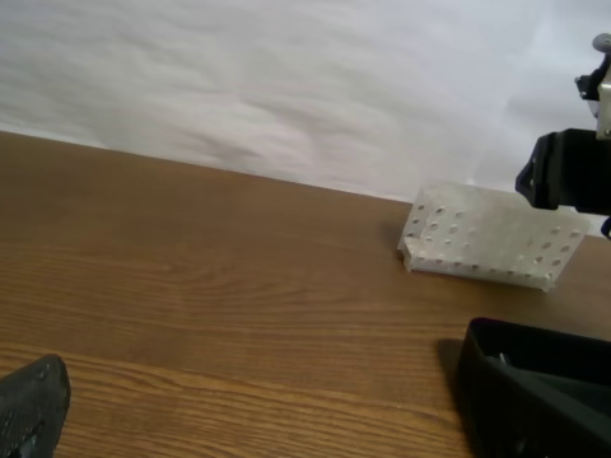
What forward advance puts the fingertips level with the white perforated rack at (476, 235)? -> 0.353 meters
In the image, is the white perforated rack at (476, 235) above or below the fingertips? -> above
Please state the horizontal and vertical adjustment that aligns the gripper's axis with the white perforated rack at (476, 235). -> 0.214 meters to the right and 0.138 meters down
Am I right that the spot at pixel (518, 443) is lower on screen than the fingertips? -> yes
